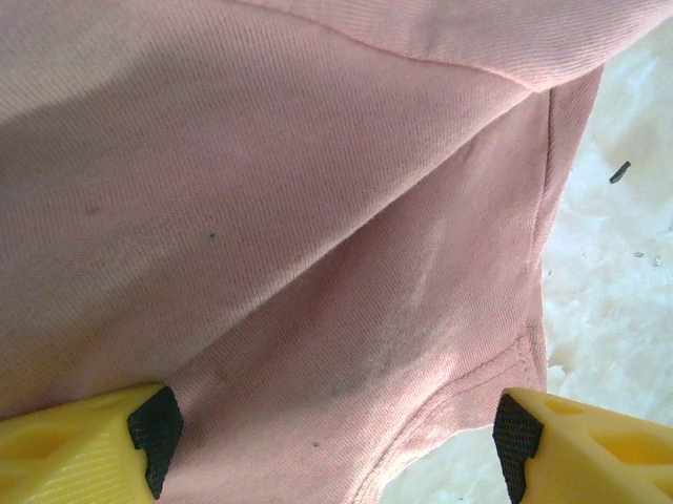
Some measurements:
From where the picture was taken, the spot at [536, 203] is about 12.2 cm away.
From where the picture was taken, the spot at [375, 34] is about 8.7 cm away.
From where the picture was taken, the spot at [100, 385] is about 8.5 cm away.
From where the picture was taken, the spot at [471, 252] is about 11.8 cm away.
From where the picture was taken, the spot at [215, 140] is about 8.0 cm away.
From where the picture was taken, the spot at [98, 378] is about 8.4 cm away.
